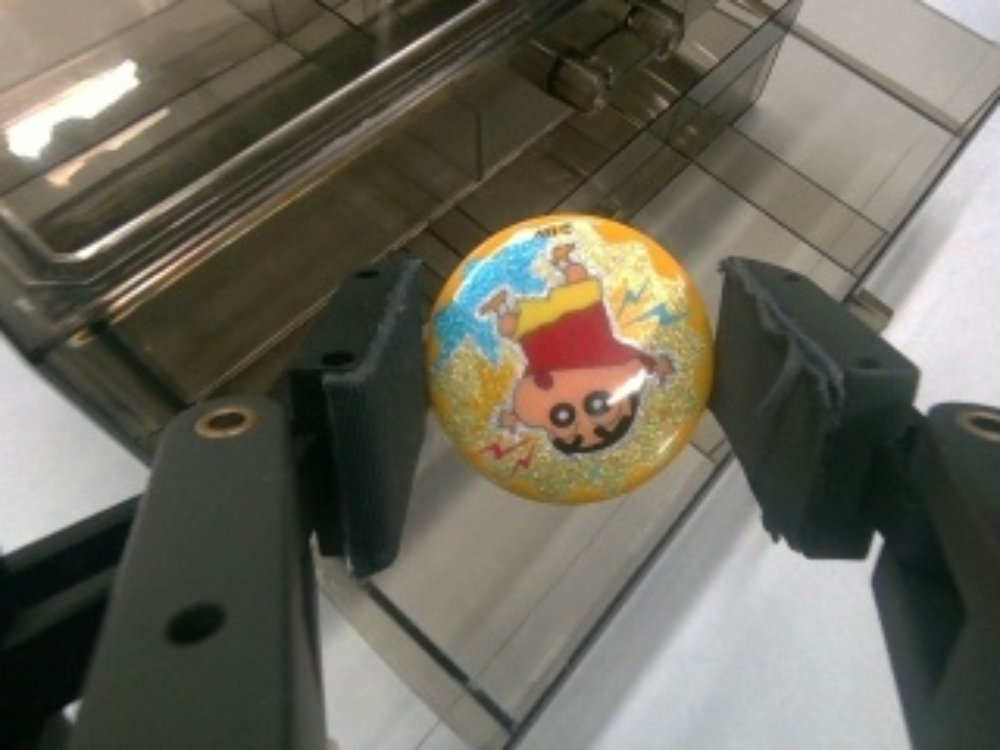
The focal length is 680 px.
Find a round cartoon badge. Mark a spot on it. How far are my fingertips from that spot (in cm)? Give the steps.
Where the fingertips would meet: at (555, 346), depth: about 10.8 cm
Round cartoon badge: at (567, 329), depth: about 9.3 cm
Ahead = object depth - fingertip depth = 9.3 - 10.8 = -1.5 cm
Right of the fingertips: about 0.1 cm
Down from the fingertips: about -0.2 cm
Total distance = sqrt(ahead^2 + right^2 + down^2) = sqrt((-1.5)^2 + 0.1^2 + (-0.2)^2) = 1.5 cm
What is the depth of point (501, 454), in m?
0.09
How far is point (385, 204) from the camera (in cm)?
12.3
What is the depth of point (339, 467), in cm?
7.9
